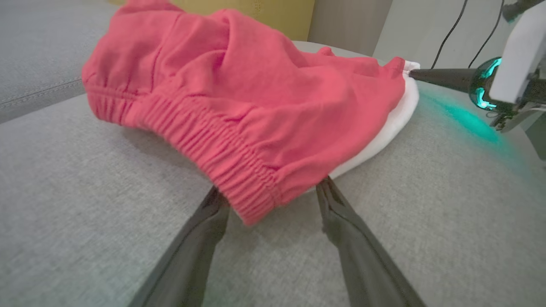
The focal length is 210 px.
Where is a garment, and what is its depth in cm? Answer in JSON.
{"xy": [238, 106], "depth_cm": 9.4}
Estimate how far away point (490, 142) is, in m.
0.22
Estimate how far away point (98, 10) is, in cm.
51.0
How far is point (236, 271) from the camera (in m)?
0.09
